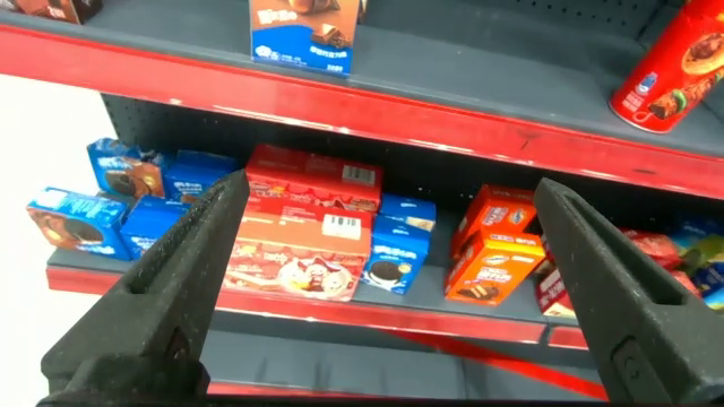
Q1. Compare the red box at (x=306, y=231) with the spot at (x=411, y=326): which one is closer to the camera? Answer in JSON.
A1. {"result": "red box at (x=306, y=231)"}

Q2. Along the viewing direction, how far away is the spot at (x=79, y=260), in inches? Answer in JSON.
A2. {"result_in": 24.6}

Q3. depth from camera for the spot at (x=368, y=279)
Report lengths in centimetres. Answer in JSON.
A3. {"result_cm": 69.6}

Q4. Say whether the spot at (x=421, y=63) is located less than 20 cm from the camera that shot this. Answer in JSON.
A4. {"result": false}

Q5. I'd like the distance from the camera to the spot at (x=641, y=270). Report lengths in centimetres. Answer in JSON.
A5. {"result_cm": 8.8}

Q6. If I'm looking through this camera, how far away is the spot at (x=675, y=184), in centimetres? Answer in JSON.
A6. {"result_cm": 38.7}

